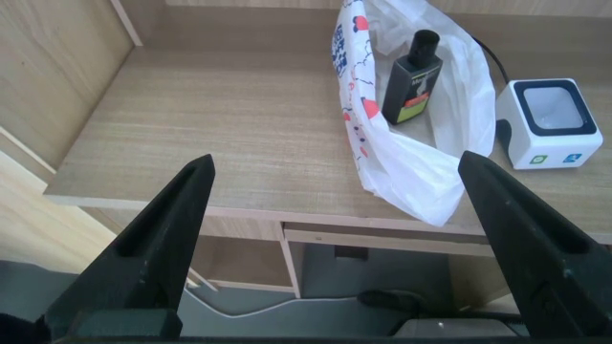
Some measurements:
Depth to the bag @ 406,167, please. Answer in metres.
0.300 metres
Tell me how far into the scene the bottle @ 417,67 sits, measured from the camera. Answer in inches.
14.4 inches
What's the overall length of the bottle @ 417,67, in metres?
0.123 metres
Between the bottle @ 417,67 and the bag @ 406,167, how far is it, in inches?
5.6 inches
